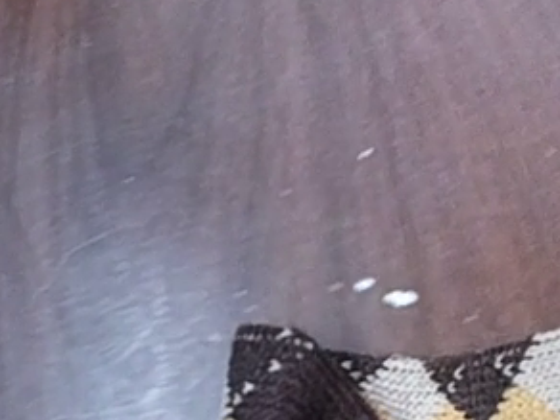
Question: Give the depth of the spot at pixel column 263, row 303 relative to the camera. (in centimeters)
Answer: Approximately 11.9 cm.

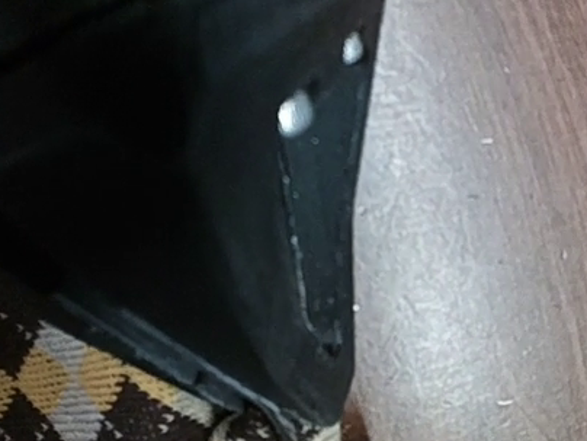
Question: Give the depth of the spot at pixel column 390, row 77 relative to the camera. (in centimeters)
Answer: Approximately 10.5 cm.

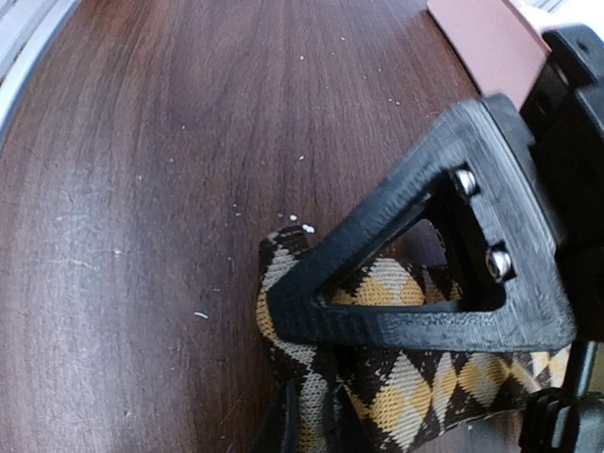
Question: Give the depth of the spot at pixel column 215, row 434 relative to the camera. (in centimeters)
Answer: Approximately 8.1 cm.

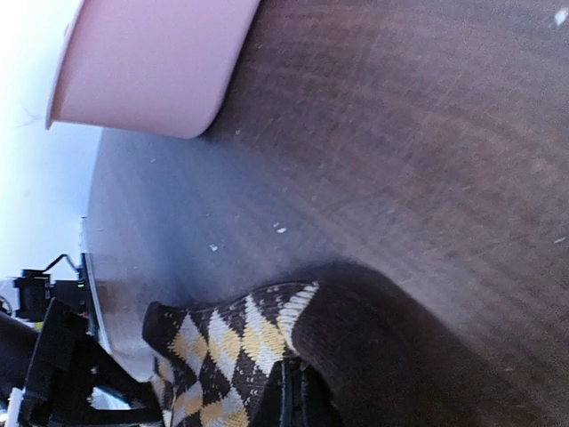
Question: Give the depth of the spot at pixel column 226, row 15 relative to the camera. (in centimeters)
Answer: Approximately 12.3 cm.

